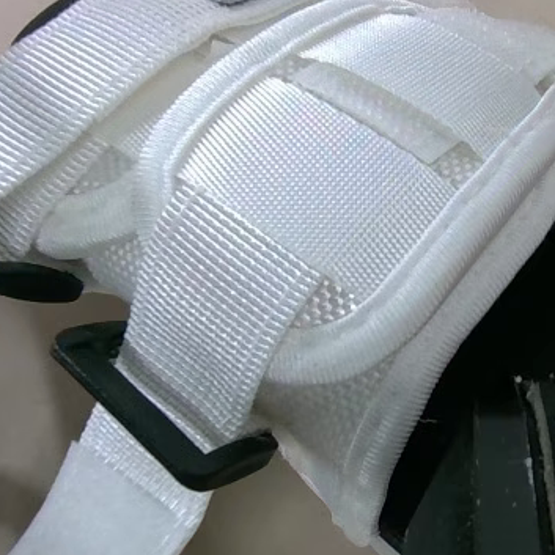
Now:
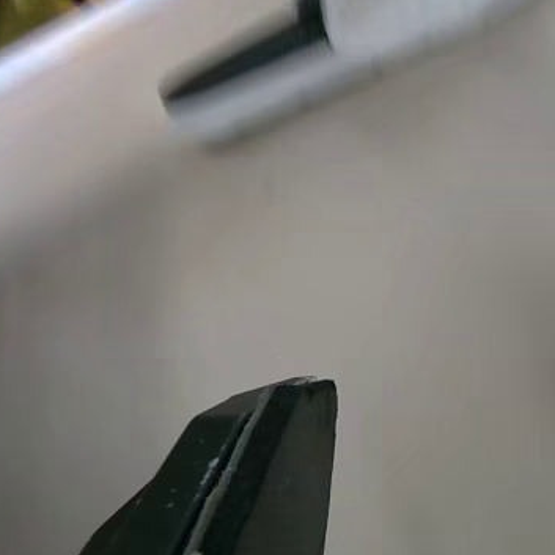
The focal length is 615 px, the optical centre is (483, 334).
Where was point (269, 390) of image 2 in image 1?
on the gripper
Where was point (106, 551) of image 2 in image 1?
on the gripper
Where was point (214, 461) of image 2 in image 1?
on the gripper
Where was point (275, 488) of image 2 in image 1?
on the gripper
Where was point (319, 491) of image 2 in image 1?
on the gripper
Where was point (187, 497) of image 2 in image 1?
on the gripper
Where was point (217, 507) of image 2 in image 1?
on the gripper
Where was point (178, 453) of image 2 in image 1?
on the gripper
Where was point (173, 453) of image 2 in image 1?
on the gripper
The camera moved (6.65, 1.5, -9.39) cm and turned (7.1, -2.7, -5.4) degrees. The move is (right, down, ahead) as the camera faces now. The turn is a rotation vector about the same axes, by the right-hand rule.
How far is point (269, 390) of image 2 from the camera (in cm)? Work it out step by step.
In image 1: it moves with the camera, so can't triangulate
Depth: about 8.1 cm
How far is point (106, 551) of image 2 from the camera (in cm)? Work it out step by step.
In image 1: it moves with the camera, so can't triangulate
Depth: about 5.7 cm
